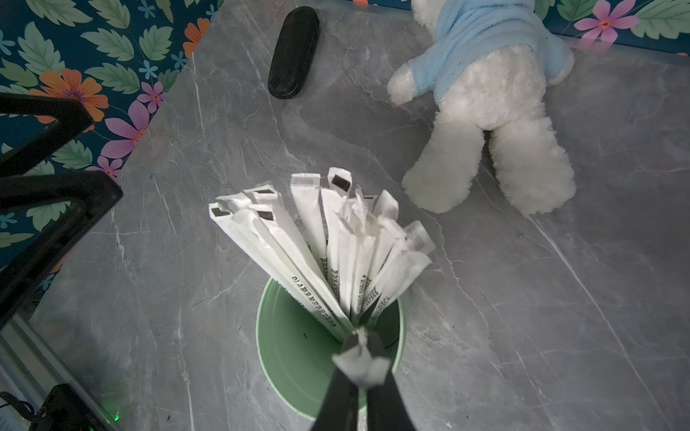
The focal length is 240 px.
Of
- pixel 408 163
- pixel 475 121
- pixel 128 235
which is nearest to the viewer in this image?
pixel 475 121

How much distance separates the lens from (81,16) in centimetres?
40.7

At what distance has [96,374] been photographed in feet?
1.205

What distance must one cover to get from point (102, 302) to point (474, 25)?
2.095 feet

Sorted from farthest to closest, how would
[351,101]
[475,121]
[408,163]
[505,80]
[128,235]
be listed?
[128,235] → [351,101] → [408,163] → [475,121] → [505,80]

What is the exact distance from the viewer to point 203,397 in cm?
32.3

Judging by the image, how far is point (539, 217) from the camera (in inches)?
11.20

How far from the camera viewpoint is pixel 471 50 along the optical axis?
0.781 feet

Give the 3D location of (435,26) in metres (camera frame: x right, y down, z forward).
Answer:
(0.098, -0.212, 0.300)

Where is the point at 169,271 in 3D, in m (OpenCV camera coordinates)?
(-0.296, 0.091, 0.383)

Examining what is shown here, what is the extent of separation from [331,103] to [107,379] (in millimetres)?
518

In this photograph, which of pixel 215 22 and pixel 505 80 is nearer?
pixel 505 80

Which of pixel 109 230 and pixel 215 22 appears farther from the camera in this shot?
pixel 215 22

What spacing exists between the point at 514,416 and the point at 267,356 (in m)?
0.257

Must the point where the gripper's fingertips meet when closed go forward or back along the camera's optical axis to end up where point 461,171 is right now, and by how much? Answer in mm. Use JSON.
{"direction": "forward", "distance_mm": 165}

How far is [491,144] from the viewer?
0.285 metres

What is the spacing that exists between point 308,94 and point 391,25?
0.170m

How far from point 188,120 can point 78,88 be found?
0.625 ft

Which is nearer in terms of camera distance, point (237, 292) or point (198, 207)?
point (237, 292)

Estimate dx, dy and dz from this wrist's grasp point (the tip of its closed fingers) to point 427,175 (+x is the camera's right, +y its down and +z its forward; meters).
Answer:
(0.079, -0.087, 0.176)

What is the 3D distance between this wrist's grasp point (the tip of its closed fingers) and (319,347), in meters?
0.146

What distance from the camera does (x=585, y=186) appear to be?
0.924 ft

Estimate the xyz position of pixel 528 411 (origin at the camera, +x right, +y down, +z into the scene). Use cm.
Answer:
(17.4, 19.1, 24.5)

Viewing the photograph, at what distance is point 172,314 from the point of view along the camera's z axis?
1.191 ft

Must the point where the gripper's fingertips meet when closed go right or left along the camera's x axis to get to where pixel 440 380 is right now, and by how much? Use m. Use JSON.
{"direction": "right", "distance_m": 0.093}

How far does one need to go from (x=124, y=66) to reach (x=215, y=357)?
542 mm

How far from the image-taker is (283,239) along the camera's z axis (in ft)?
0.348
